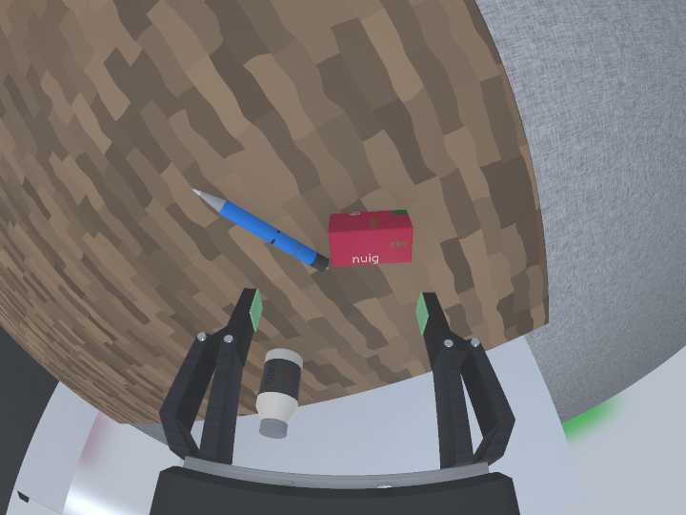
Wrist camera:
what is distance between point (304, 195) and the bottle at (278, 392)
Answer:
They're about 0.209 m apart.
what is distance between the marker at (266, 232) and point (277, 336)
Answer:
They're about 0.147 m apart.
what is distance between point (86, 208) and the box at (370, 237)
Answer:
They're about 0.292 m apart.
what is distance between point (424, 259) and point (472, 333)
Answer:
They're about 0.136 m apart.
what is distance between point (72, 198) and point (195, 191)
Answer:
They're about 0.170 m apart.
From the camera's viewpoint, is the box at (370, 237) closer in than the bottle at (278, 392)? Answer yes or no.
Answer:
yes
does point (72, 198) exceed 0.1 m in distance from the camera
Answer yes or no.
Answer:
yes
